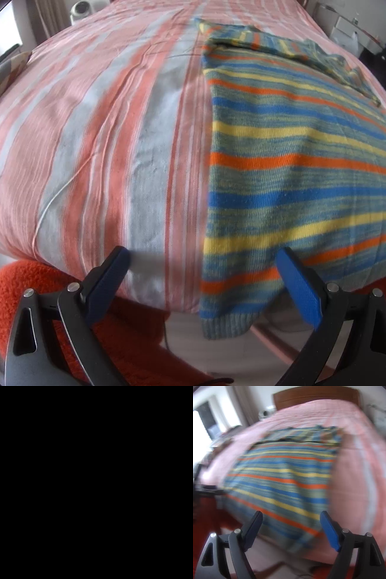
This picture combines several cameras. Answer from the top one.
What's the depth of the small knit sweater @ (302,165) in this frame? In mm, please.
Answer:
~118 millimetres
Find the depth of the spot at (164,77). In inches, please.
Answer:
~6.3 inches
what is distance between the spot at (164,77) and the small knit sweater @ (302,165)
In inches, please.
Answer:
~6.0 inches
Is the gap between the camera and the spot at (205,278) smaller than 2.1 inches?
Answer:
No
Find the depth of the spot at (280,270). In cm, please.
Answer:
~9.7 centimetres
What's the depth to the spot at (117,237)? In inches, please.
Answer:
~4.4 inches
